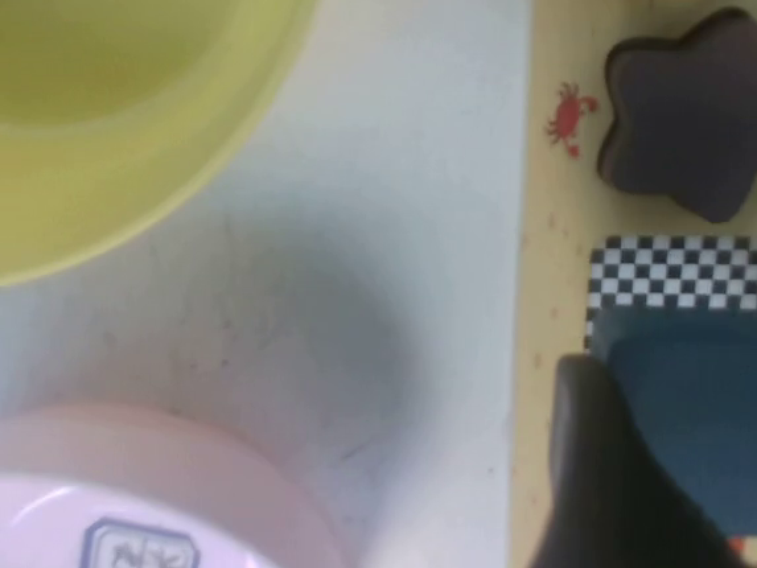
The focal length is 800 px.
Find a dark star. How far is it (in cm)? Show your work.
Location: (700, 115)
Opposite edges: (646, 37), (738, 209)
Size in pixels = sqrt((738 - 646)**2 + (209 - 37)**2) = 195 px
Actual size ~ 3.6 cm
Depth = focal length * actual size / size in pixels = 800 * 3.6 / 195 = 14.8 cm
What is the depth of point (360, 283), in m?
0.164
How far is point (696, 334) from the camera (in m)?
0.116
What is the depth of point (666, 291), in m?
0.159
